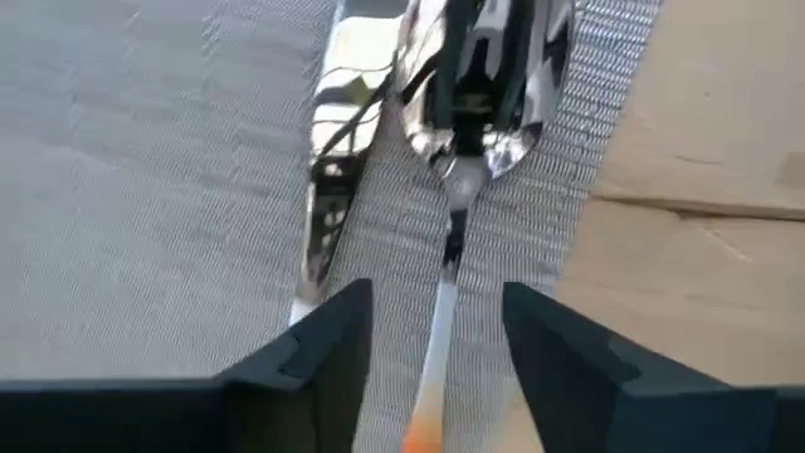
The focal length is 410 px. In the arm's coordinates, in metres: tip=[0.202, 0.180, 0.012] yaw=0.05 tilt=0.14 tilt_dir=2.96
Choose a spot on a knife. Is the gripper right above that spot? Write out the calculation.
Knife: pixel (333, 165)
Spot straight below the gripper: (446, 253)
Offset right in the image ≈ -0.037 m
Offset up in the image ≈ 0.030 m
Image right, in the arm's axes = (cos(yaw), sin(yaw)) = (cos(0.05), sin(0.05)) = (0.999, 0.050)
Image up, in the arm's axes = (-sin(yaw), cos(yaw)) = (-0.050, 0.999)
Move = offset right · image right + offset up · image up = -0.037 · (0.999, 0.050) + 0.030 · (-0.050, 0.999) = (-0.038, 0.028) m
Goal = tip + move = (0.202, 0.180) + (-0.038, 0.028) = (0.164, 0.208) m
Distance to move = √((-0.038)² + 0.028²) = 0.047 m
Lined up (within 0.02 m)? 0.047 ≥ 0.02, so no
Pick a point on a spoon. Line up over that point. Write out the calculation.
Spoon: pixel (472, 76)
Spot straight below the gripper: (446, 253)
Offset right in the image ≈ 0.006 m
Offset up in the image ≈ 0.057 m
Image right, in the arm's axes = (cos(yaw), sin(yaw)) = (cos(0.05), sin(0.05)) = (0.999, 0.050)
Image up, in the arm's axes = (-sin(yaw), cos(yaw)) = (-0.050, 0.999)
Move = offset right · image right + offset up · image up = 0.006 · (0.999, 0.050) + 0.057 · (-0.050, 0.999) = (0.003, 0.057) m
Goal = tip + move = (0.202, 0.180) + (0.003, 0.057) = (0.205, 0.237) m
Distance to move = √(0.003² + 0.057²) = 0.057 m
Lined up before moving (within 0.02 m)? 0.057 ≥ 0.02, so no
